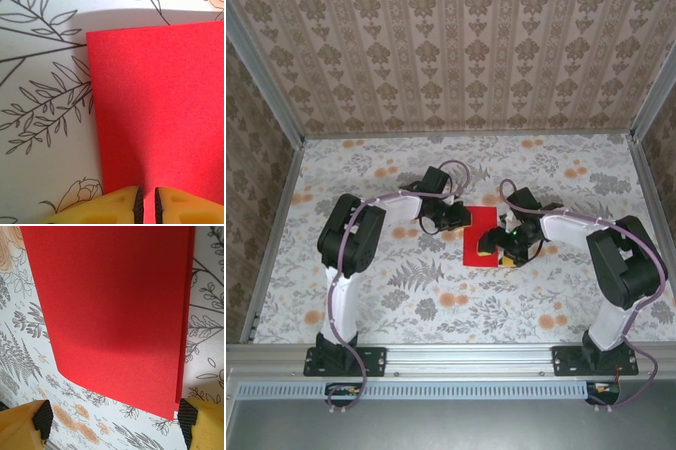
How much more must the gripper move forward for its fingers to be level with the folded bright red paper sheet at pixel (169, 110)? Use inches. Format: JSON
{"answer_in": 0.5}
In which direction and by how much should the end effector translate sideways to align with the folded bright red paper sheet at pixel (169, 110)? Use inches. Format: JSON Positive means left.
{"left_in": -0.3}
